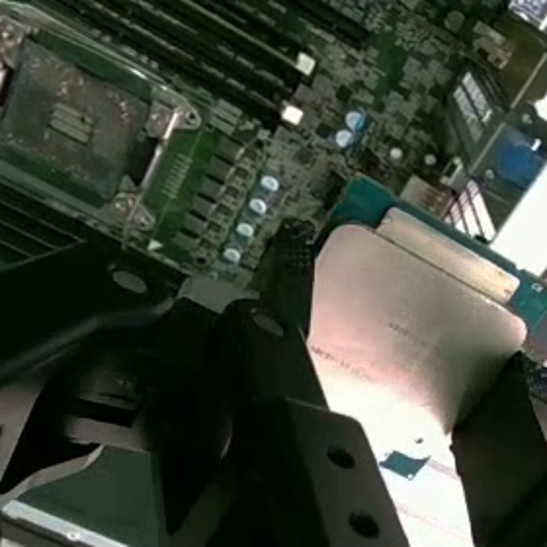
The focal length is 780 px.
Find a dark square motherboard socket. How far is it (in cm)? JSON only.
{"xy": [83, 108], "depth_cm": 34.9}
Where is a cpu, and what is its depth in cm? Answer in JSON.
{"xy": [415, 323], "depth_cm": 14.6}
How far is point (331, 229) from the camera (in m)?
0.14
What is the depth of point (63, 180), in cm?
36.6
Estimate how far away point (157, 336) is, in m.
0.10
